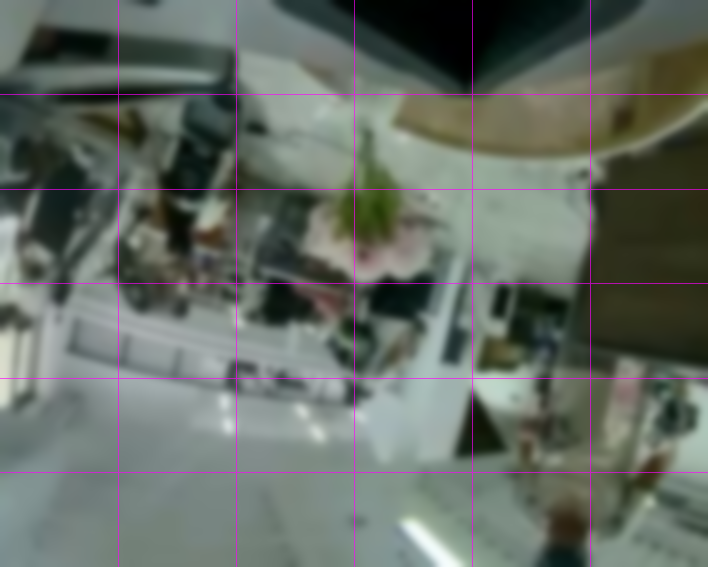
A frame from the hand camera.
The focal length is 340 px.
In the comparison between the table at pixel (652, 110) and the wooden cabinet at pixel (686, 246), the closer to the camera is the table.
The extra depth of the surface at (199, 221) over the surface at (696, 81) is 1980 mm.
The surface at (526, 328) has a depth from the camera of 3985 mm.
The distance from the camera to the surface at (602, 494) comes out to 846 mm.
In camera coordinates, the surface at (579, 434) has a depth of 953 mm.
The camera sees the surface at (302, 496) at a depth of 3257 mm.
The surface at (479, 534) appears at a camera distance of 2893 mm.
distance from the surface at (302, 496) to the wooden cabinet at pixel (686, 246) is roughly 3775 mm
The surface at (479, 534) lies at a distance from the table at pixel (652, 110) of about 3938 mm.
